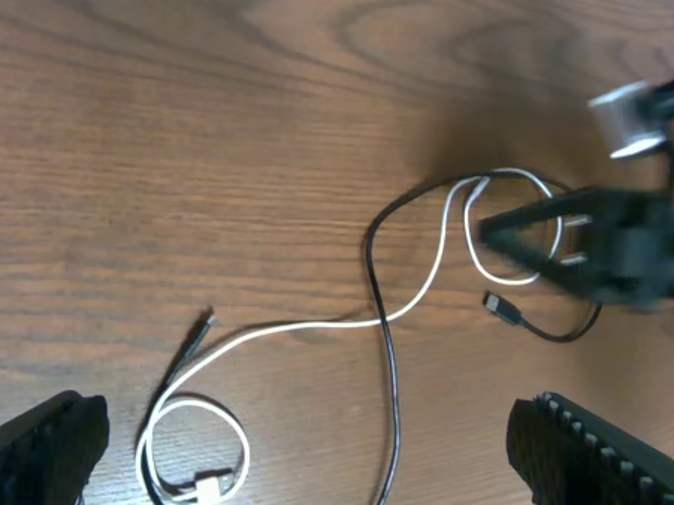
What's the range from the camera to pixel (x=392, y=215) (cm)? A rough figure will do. Somewhere near 40 cm.
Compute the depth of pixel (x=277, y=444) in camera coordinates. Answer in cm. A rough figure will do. 35 cm.
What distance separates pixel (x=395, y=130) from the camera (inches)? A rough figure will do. Around 16 in.
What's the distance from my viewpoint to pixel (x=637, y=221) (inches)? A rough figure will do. It's roughly 11 in from the lens.
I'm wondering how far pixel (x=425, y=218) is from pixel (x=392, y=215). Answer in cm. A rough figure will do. It comes to 3 cm.
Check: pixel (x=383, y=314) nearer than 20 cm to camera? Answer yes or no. no
